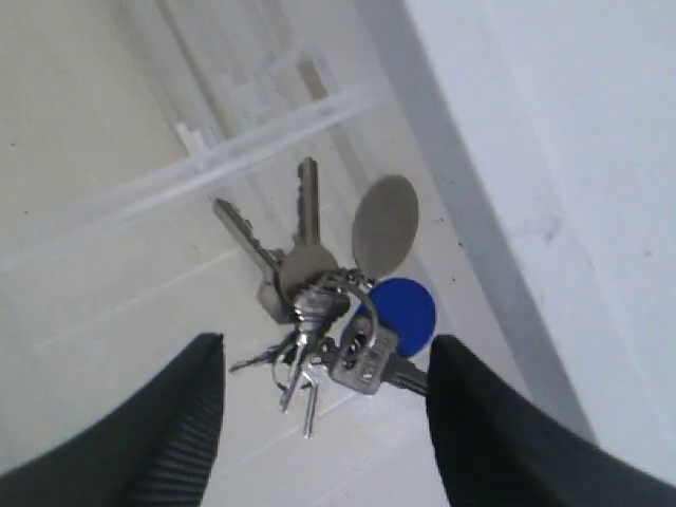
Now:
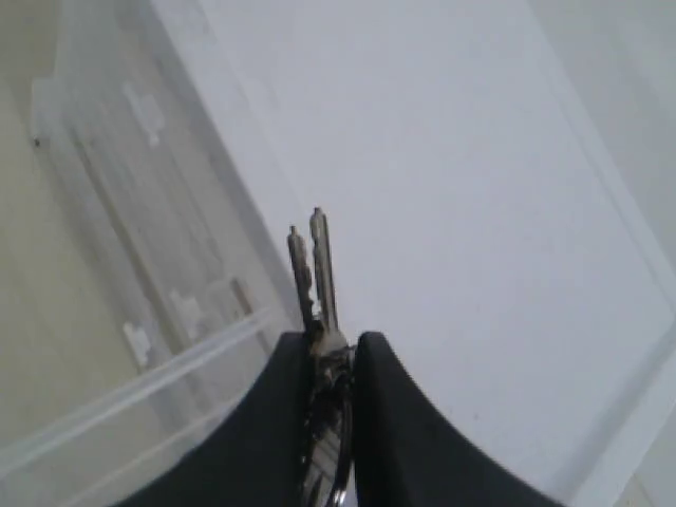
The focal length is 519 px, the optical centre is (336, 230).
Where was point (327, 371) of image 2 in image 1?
moved
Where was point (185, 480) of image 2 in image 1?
on the gripper
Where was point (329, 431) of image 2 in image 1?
moved
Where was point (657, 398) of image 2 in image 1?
out of view
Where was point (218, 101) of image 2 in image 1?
out of view
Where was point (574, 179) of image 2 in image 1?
out of view
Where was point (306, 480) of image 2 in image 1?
moved
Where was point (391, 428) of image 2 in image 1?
on the gripper
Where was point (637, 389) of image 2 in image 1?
out of view
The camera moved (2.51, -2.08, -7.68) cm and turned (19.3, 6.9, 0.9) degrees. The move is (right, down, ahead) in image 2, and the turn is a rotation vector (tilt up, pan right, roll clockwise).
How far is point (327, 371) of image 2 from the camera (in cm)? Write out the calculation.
Match in image 1: it moved, so can't triangulate
Estimated depth ≈ 11.2 cm
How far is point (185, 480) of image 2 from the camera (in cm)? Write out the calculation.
Match in image 1: it moves with the camera, so can't triangulate
Estimated depth ≈ 6.3 cm
